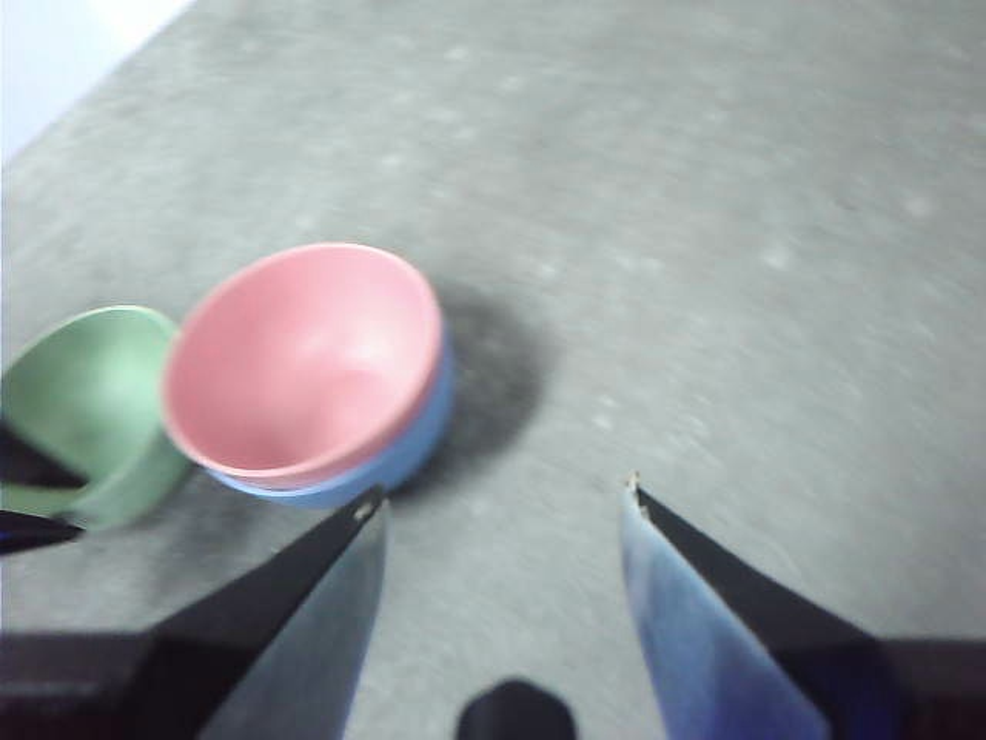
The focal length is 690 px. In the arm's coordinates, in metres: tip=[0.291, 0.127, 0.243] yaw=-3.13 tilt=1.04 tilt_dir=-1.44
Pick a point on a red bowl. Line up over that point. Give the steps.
Red bowl: at (301, 363)
Where the gripper would land: (602, 734)
Offset right in the picture ~ -0.167 m
Offset up in the picture ~ 0.204 m
Picture right, in the arm's axes = (cos(yaw), sin(yaw)) = (cos(-3.13), sin(-3.13)) = (-1.000, -0.012)
Picture up, in the arm's axes = (-sin(yaw), cos(yaw)) = (0.012, -1.000)
Move = offset right * picture right + offset up * picture up = -0.167 * (-1.000, -0.012) + 0.204 * (0.012, -1.000) = (0.169, -0.202) m
Target = tip + move = (0.291, 0.127) + (0.169, -0.202) = (0.460, -0.075) m
Distance to move = sqrt(0.169**2 + (-0.202)**2) = 0.263 m
Lined up before moving (within 0.02 m)? 0.263 >= 0.02, so no
